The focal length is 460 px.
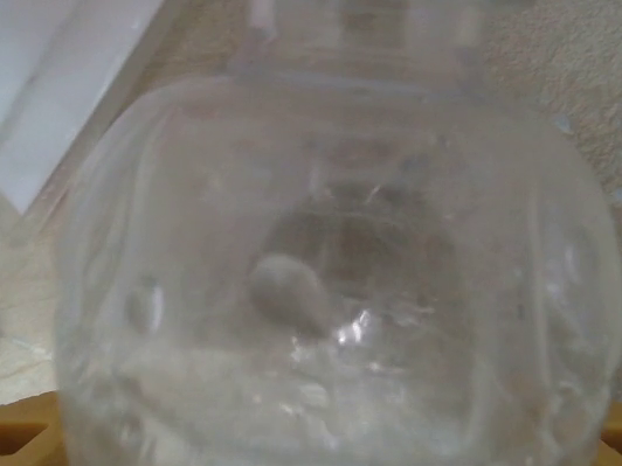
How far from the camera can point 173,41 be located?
0.282 feet

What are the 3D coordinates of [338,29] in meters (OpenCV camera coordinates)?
(0.005, -0.034, 0.077)

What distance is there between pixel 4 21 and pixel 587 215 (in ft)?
0.384

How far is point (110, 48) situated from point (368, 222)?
0.061 metres

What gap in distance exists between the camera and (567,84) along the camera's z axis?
0.073m

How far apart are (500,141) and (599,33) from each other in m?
0.021

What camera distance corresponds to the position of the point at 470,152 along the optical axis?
75mm

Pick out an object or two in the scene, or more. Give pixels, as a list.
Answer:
- clear bottle [330,304]

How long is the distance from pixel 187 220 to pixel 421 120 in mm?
44

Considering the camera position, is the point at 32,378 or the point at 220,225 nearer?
the point at 220,225

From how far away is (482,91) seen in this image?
0.249 feet

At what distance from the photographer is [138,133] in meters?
0.089

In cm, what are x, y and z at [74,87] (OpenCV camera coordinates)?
(-4.8, -3.0, 9.4)

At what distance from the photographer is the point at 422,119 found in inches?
2.98

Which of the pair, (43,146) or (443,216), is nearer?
(443,216)

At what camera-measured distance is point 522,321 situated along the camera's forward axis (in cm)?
7.5

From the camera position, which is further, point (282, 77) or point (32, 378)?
point (32, 378)

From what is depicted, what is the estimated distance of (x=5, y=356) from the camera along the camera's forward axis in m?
0.124
